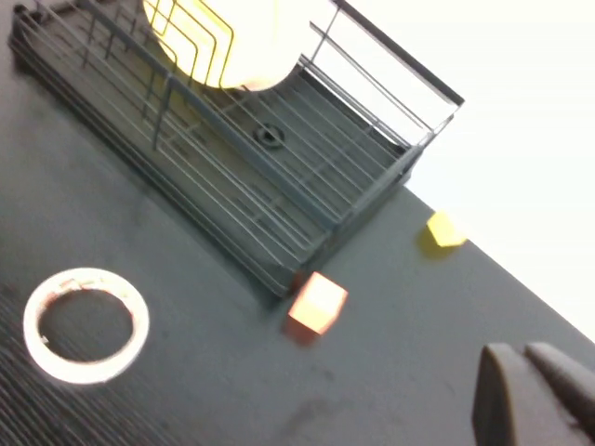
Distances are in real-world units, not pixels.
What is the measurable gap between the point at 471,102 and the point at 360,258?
0.22 meters

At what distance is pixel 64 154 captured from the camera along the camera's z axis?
559 mm

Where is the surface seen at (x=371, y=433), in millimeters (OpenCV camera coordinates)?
(69, 181, 517)

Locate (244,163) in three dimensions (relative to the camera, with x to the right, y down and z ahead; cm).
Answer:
(-5.6, -8.0, 62.0)

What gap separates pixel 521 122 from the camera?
2.044ft

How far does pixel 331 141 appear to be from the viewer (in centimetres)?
70.8

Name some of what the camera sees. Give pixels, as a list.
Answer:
- rack (279, 177)

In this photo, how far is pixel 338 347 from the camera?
21.88 inches

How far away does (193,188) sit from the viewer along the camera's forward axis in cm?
56.9

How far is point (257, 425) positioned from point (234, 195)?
9.06 inches

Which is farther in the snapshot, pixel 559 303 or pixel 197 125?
pixel 559 303

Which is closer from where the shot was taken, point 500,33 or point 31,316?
point 31,316

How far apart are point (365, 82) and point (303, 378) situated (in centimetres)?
40.1

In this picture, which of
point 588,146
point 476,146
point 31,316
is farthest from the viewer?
point 476,146

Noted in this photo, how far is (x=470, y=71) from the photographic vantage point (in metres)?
0.63

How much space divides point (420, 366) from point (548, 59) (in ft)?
1.11

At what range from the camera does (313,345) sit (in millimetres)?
546

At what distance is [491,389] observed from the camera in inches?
4.17
